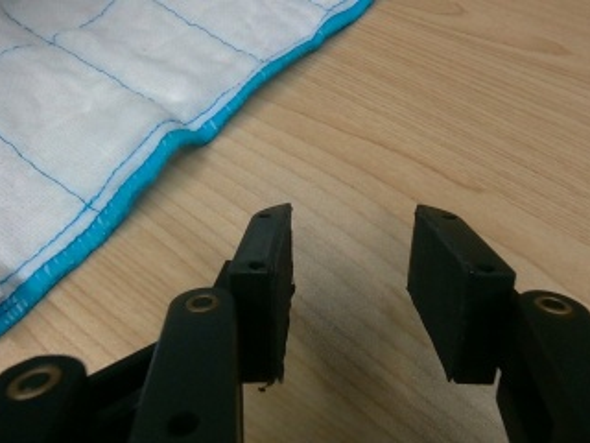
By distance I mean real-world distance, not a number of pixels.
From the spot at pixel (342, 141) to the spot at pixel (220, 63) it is 6.4 cm.
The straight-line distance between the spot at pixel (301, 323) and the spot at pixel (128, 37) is 14.7 cm.
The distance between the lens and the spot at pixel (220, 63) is 16.8 cm.
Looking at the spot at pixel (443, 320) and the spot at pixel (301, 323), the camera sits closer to the spot at pixel (443, 320).
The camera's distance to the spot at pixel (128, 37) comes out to 17.7 cm.
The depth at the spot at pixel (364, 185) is 13.7 cm.
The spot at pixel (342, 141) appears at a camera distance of 14.7 cm.
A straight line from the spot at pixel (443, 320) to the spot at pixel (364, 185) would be 6.7 cm long.
